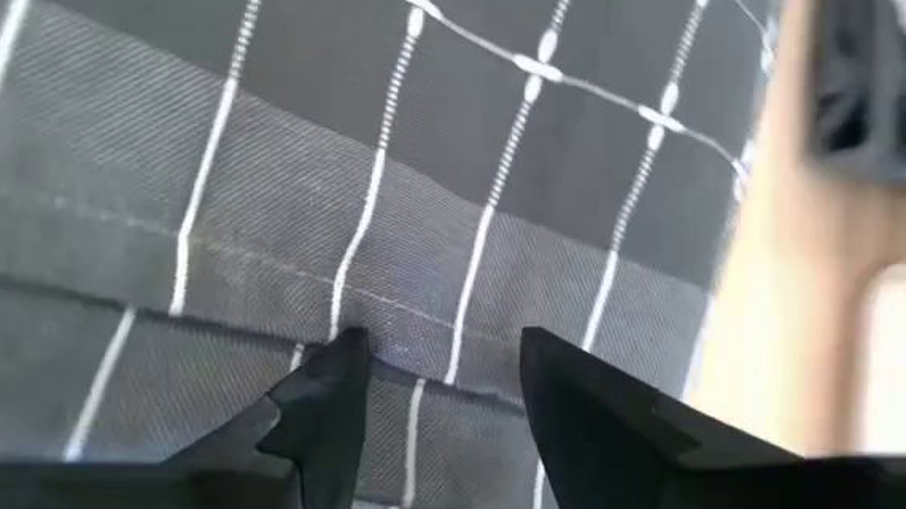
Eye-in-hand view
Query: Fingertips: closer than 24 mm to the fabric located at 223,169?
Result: No
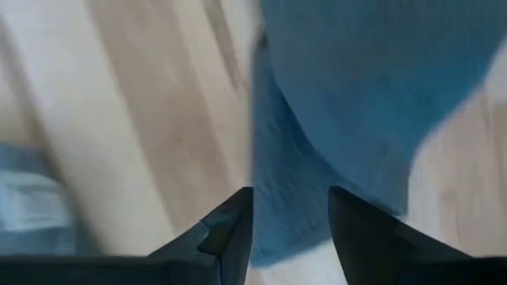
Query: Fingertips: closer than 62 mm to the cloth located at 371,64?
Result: No
